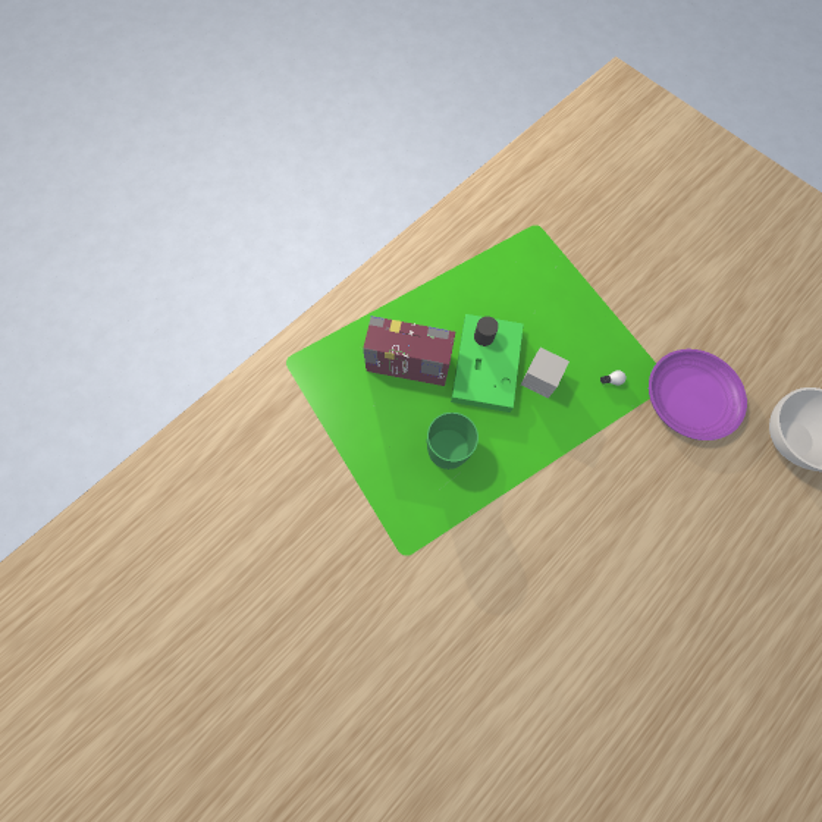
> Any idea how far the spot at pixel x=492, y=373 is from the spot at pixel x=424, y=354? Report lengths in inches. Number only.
4.8
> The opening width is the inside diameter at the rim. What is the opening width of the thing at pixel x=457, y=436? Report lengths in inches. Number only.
2.6
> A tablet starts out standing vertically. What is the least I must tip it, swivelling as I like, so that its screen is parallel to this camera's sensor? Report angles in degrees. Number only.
71
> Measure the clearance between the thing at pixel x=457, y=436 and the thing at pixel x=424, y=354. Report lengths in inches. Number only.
2.6
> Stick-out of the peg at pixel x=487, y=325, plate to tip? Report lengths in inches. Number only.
1.4
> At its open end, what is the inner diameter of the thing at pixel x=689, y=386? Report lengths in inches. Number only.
5.5
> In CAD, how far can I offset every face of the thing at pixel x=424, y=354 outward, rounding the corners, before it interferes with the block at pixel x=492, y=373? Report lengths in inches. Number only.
0.5
